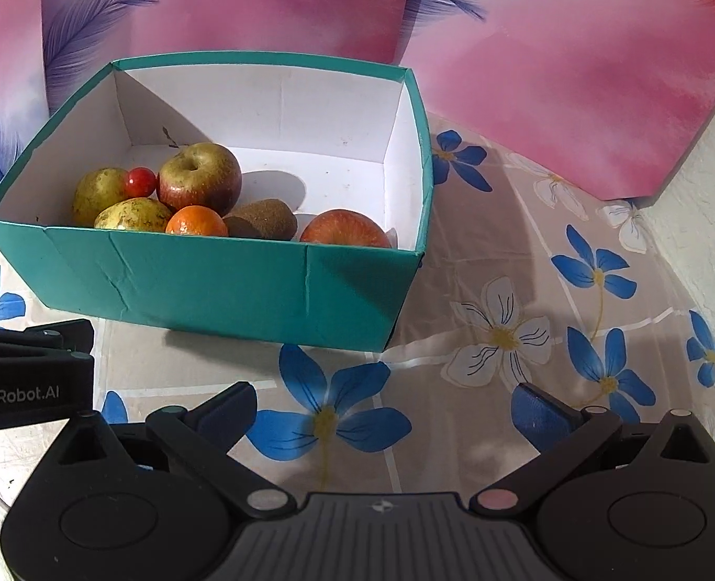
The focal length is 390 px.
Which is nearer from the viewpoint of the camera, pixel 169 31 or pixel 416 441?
pixel 416 441

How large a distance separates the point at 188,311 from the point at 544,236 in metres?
0.319

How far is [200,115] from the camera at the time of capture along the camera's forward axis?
32.6 cm

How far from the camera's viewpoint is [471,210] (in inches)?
13.88

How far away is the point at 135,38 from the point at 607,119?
515 millimetres

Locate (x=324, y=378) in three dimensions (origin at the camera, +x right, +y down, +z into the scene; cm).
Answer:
(-2.2, 5.7, 25.0)

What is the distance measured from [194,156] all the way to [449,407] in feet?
0.850

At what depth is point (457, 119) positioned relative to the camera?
16.99 inches

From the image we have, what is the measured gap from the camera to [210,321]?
0.236 meters

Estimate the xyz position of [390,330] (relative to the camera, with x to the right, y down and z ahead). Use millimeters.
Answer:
(20, 24, 234)

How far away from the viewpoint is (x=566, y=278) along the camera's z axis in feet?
1.061

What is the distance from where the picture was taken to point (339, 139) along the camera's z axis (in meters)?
0.348

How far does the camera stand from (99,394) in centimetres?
21.9

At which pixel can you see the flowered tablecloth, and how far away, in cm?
(509, 336), 28.2 cm

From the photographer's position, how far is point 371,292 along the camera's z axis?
0.657 ft

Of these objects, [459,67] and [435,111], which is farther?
[435,111]

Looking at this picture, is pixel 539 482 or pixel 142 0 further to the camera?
pixel 142 0

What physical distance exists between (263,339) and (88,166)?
0.235m
